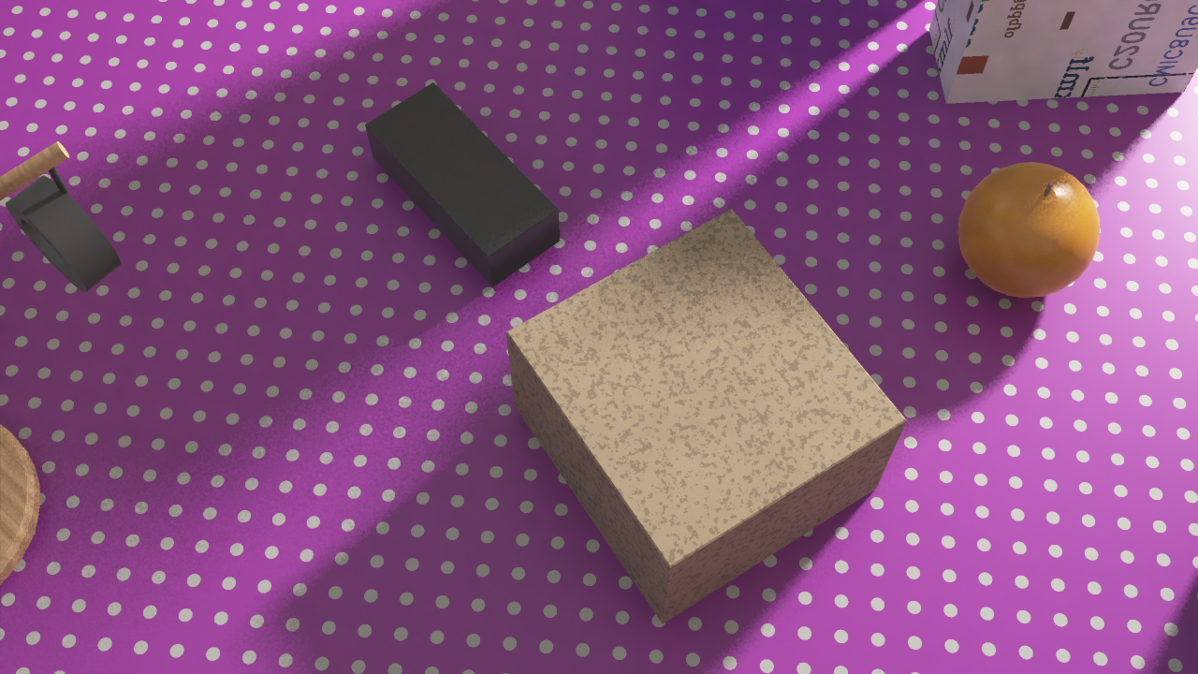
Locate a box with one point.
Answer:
(700,411)

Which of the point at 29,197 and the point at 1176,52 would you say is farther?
the point at 1176,52

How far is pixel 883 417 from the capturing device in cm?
65.6

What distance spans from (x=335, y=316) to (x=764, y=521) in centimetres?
27.9

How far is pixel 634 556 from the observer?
2.212 ft

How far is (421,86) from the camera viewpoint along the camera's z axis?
0.860m

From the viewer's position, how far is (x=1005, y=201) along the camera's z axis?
2.427 feet

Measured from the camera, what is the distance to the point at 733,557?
2.199ft

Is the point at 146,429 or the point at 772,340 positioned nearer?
the point at 772,340

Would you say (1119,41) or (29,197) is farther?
(1119,41)

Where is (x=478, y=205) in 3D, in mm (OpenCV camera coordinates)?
(-68, -74, 777)

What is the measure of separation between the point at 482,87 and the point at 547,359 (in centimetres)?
25.6

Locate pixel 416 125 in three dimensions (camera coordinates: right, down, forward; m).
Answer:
(-0.106, -0.123, 0.804)

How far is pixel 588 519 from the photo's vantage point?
2.368 feet

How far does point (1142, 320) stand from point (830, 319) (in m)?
0.176

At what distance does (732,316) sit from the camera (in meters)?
0.682

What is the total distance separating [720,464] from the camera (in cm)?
64.4

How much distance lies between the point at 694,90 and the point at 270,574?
38.7 centimetres
